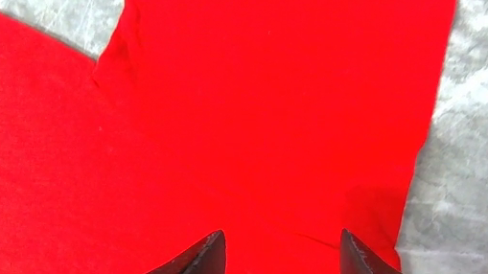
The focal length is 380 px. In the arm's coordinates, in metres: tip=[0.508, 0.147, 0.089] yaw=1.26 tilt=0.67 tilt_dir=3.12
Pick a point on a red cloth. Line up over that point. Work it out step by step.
Red cloth: at (258, 106)
Spot straight below the gripper: (313, 198)
Offset right in the image ≈ -0.031 m
Offset up in the image ≈ 0.051 m
Image right, in the arm's axes = (cos(yaw), sin(yaw)) = (cos(1.26), sin(1.26)) = (0.306, 0.952)
Image up, in the arm's axes = (-sin(yaw), cos(yaw)) = (-0.952, 0.306)
Move = offset right × image right + offset up × image up = -0.031 × (0.306, 0.952) + 0.051 × (-0.952, 0.306) = (-0.058, -0.014) m
New position = tip + move = (0.508, 0.147) + (-0.058, -0.014) = (0.450, 0.133) m
Distance to move = √((-0.058)² + (-0.014)²) = 0.060 m
Already lined up (within 0.02 m)? 0.060 ≥ 0.02, so no
